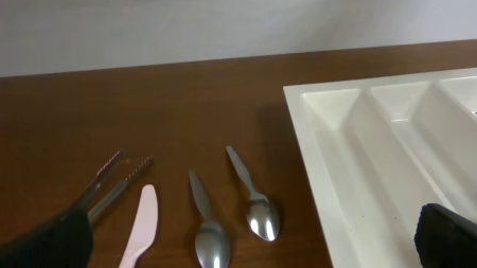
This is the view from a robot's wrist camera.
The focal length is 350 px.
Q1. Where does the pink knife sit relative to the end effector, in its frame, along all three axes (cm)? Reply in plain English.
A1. The fingertips need to go 9.9 centimeters to the left, 16.4 centimeters down and 15.0 centimeters forward.

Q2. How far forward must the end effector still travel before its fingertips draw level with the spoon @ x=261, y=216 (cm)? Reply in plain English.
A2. Approximately 15.2 centimeters.

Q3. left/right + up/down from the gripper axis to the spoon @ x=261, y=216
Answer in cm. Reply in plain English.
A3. Aligning the claw with the spoon @ x=261, y=216 in the gripper frame takes 0.4 centimeters to the right and 14.6 centimeters down.

